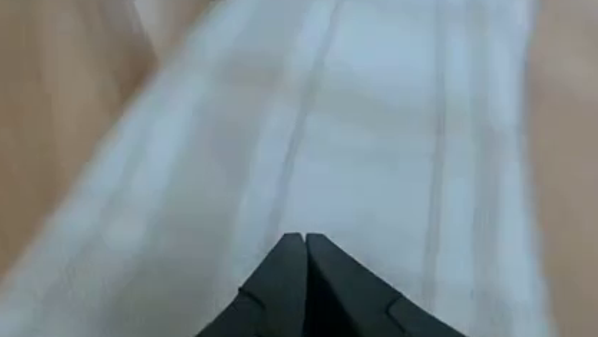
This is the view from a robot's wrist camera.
Q: I'd like to know which is nearer the camera: the spot at pixel (x=418, y=294) or the spot at pixel (x=49, y=62).
A: The spot at pixel (x=418, y=294).
Q: Where along the depth axis is the spot at pixel (x=164, y=35), counting from the camera?
A: Around 20.4 centimetres.
Q: Give me the range from the camera to the spot at pixel (x=577, y=118).
A: Around 18.6 centimetres.
Q: How far off is the spot at pixel (x=164, y=35) from the spot at pixel (x=570, y=81)?
A: Around 17.3 centimetres.
Q: Find out if the spot at pixel (x=567, y=62) is farther than 30 centimetres from the camera
A: Nope.
Q: Camera distance of the spot at pixel (x=122, y=68)?
A: Around 18.8 centimetres.
